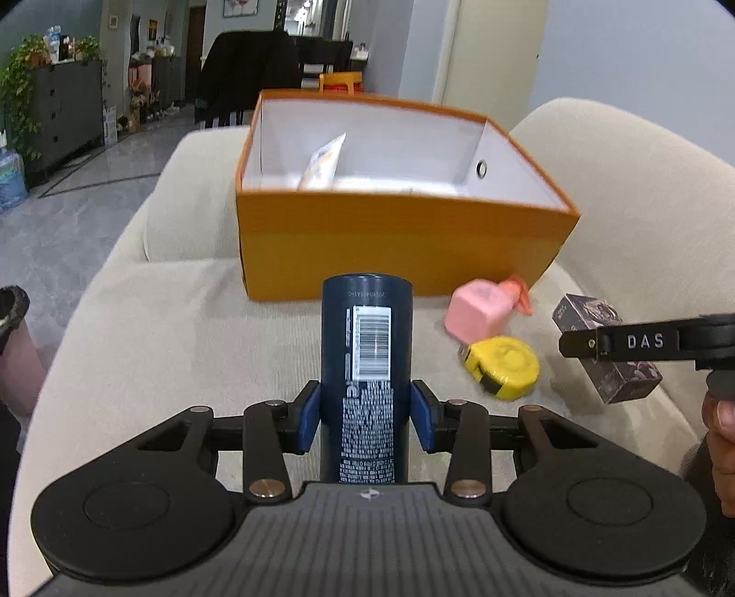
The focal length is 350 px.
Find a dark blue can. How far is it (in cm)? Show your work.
Pixel: (366, 367)
Edges: (321, 377), (409, 380)
Apparent size = √((409 - 321)² + (380 - 377)²) = 88 px
Physical size ≈ 3.4 cm
Depth = focal length × physical size / apparent size = 350 × 3.4 / 88 = 13.5 cm
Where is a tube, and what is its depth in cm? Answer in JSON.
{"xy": [321, 163], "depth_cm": 33.9}
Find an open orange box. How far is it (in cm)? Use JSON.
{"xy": [394, 239], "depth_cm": 24.8}
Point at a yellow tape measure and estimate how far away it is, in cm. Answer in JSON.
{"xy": [503, 364], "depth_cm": 23.2}
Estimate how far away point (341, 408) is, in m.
0.125
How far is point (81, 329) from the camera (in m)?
0.236
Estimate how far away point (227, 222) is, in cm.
37.1
